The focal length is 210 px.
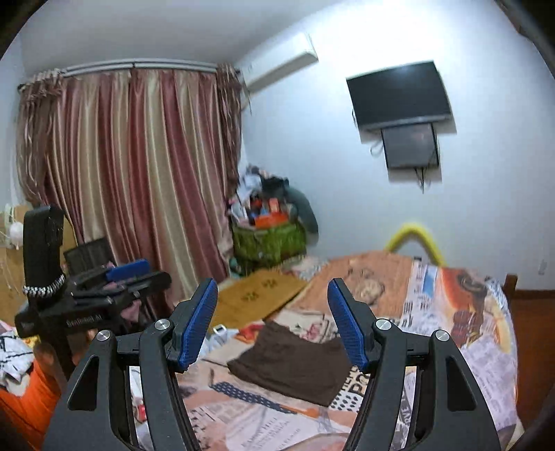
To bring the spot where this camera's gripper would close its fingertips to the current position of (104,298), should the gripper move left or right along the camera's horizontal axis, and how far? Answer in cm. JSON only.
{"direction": "left", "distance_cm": 12.4}

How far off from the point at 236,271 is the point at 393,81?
7.429 feet

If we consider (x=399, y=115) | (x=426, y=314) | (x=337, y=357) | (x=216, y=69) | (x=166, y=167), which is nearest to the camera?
(x=337, y=357)

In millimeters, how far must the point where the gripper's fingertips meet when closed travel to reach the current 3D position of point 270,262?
1739

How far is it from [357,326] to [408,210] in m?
1.591

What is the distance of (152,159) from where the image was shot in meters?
1.567

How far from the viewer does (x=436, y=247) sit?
1.220m

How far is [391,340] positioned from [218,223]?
208.2 centimetres

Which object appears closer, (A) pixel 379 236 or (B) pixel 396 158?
(B) pixel 396 158

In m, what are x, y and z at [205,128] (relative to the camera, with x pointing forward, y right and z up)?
(1.965, -0.674, 1.040)

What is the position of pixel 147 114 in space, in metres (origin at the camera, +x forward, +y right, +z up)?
(1.502, -1.113, 1.043)

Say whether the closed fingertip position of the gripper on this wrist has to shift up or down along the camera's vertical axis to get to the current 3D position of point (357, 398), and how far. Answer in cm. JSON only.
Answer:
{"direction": "down", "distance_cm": 27.8}

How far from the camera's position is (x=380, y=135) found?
1319 millimetres

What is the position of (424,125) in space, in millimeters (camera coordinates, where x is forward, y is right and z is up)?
(1010, 996, 684)

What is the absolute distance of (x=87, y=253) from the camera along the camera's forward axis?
1227 millimetres

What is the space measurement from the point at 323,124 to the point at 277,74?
0.730 m

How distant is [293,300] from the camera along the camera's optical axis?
32.99 inches

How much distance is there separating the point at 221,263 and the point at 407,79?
2160 mm

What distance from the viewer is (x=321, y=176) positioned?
70.33 inches

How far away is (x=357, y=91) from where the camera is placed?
1254mm

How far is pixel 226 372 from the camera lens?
0.431m

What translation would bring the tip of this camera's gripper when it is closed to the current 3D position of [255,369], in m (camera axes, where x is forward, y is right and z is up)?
(0.279, -0.036, -0.277)

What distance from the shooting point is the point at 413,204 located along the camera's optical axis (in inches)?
50.77

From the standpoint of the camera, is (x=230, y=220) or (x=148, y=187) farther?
(x=230, y=220)

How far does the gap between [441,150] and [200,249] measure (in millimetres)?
2075

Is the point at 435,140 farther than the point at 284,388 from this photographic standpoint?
Yes

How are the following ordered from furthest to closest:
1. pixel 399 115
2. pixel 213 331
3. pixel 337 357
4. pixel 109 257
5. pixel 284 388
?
pixel 109 257 > pixel 399 115 > pixel 213 331 > pixel 337 357 > pixel 284 388
